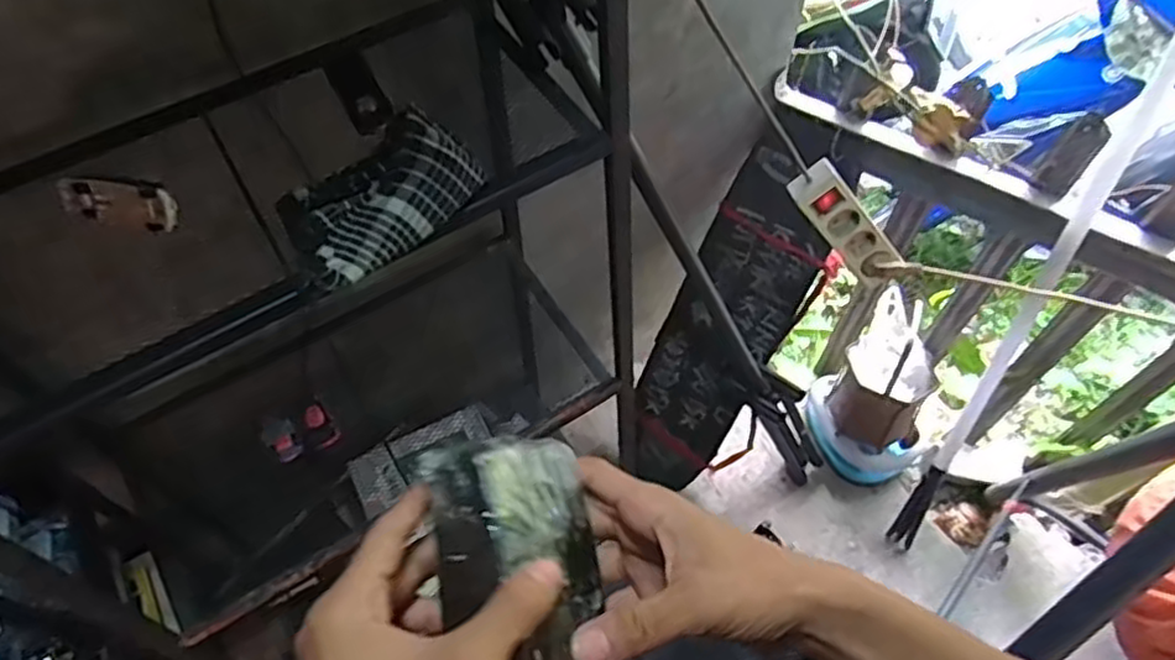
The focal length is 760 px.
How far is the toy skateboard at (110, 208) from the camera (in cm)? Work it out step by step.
Endpoints: (58, 191), (178, 211)
Real span ≈ 9.2 cm
Span in pixels = sqrt((178 - 58)^2 + (211 - 191)^2) = 122 px
Depth = focal length * real span / span in pixels = 760 * 9.2 / 122 = 57.3 cm
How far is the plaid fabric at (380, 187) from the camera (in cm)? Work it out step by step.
Endpoints: (299, 266), (465, 145)
Real span ≈ 15.3 cm
Span in pixels = sqrt((465 - 299)^2 + (266 - 145)^2) = 205 px
Depth = focal length * real span / span in pixels = 760 * 15.3 / 205 = 56.7 cm
